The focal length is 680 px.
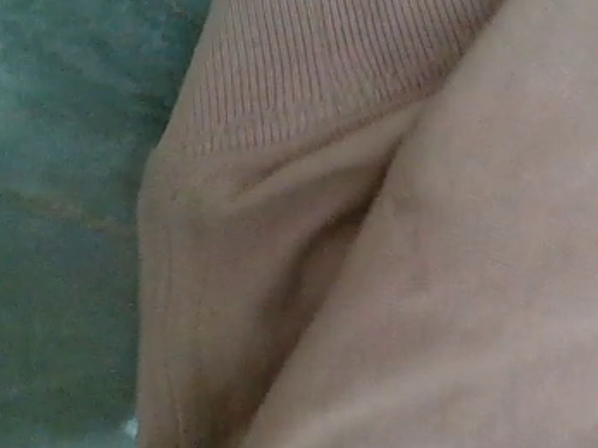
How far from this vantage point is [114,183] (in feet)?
0.355

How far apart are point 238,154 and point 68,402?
0.050 metres

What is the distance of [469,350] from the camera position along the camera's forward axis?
4.82 inches

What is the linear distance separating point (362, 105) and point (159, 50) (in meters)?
0.033

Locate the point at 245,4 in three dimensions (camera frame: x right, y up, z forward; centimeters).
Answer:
(-0.7, 3.2, 10.5)

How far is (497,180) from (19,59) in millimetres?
77

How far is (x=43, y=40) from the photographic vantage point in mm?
102

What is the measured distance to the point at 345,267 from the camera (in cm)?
11.7

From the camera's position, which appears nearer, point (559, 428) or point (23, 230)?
point (23, 230)

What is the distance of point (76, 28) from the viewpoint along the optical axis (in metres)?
0.103

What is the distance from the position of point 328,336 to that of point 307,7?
0.052m

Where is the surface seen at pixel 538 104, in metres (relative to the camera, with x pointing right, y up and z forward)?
(0.042, 0.021, 0.119)

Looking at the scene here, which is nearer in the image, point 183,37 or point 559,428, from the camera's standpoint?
point 183,37

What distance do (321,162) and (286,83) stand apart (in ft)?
0.045

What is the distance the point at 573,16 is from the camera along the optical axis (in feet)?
0.383

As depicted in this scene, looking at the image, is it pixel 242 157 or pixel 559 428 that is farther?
pixel 559 428

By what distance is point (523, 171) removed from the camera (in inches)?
4.73

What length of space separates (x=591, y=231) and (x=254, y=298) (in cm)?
6.5

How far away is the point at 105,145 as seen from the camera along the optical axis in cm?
10.7

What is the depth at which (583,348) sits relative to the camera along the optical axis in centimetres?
13.0

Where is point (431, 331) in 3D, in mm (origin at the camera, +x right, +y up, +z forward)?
(24, -19, 120)
